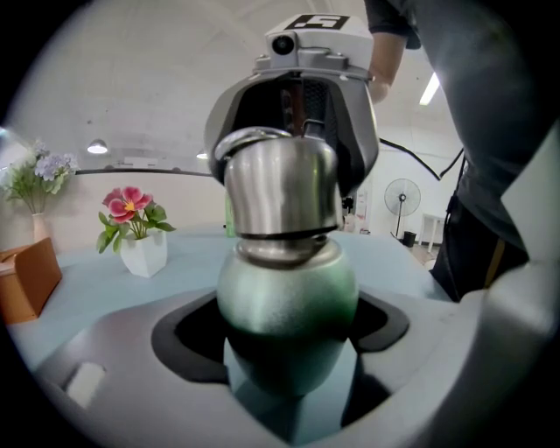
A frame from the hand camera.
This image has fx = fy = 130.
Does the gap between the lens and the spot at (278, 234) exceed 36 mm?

Yes.

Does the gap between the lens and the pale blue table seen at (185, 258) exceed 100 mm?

Yes.

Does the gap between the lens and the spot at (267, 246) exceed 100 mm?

No.

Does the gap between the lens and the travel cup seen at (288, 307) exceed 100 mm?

No.

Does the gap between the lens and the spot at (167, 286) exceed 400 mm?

No.

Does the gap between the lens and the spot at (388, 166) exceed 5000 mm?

No.

